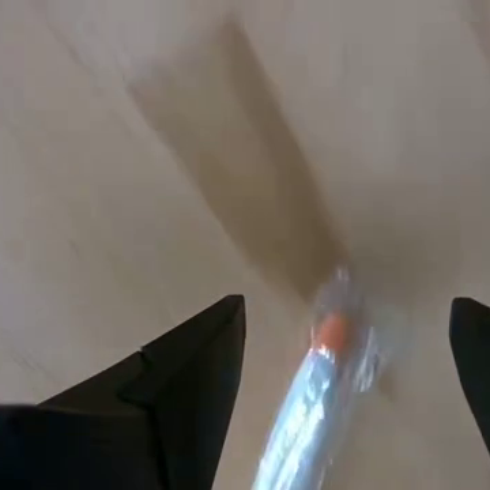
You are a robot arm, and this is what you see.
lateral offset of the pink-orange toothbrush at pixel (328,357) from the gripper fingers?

About 5 mm to the left, I think.

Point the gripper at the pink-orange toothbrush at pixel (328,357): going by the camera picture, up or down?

The answer is down.

